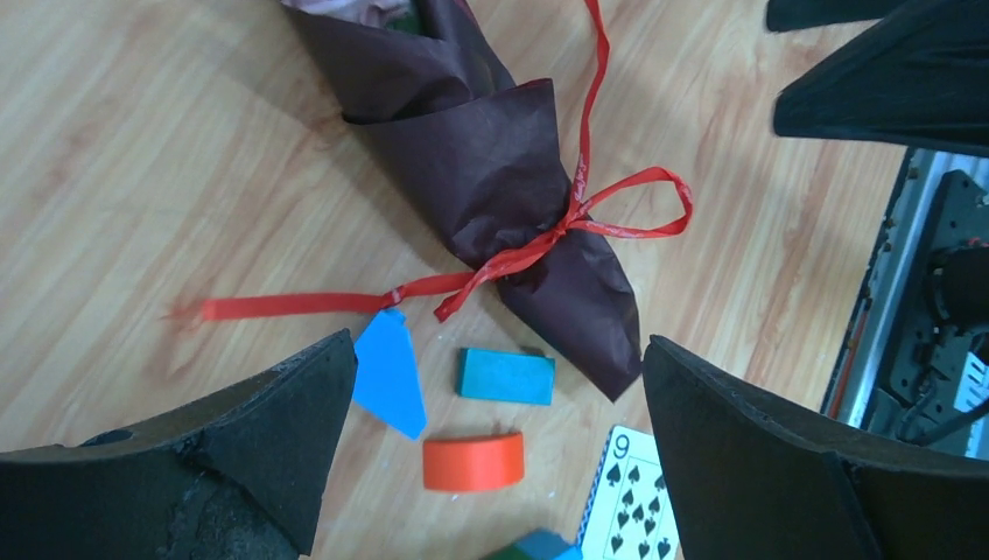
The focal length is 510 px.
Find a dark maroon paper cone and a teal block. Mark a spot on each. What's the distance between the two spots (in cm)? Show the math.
Dark maroon paper cone: pixel (455, 128), depth ≈ 20.9 cm
Teal block: pixel (503, 376), depth ≈ 26.0 cm
Gap in the image plane ≈ 11.3 cm
Depth gap = 26.0 - 20.9 = 5.1 cm
Total distance = √(gap in the image plane² + depth gap²) = √(11.3² + 5.1²) = 12.4 cm
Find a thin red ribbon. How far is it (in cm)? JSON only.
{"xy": [293, 303], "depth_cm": 24.2}
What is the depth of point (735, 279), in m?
0.331
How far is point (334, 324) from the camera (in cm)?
24.7
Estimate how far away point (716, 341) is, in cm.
32.1
